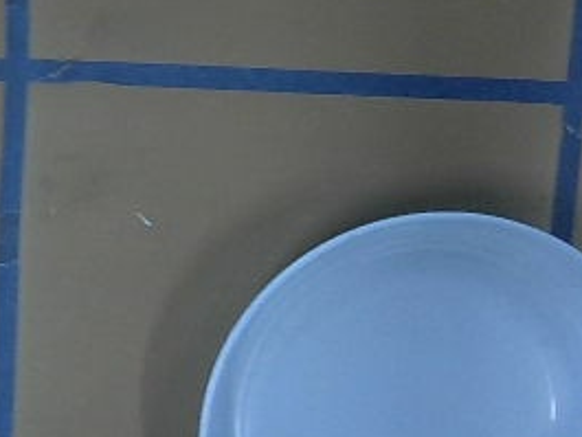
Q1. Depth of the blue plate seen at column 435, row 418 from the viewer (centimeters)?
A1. 47.6 cm

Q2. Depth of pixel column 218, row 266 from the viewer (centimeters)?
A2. 44.9 cm

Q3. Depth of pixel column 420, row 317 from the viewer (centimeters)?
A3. 46.3 cm

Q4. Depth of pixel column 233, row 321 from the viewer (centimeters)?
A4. 45.6 cm

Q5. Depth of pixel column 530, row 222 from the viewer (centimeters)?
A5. 46.5 cm

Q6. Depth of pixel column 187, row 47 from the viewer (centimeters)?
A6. 42.5 cm

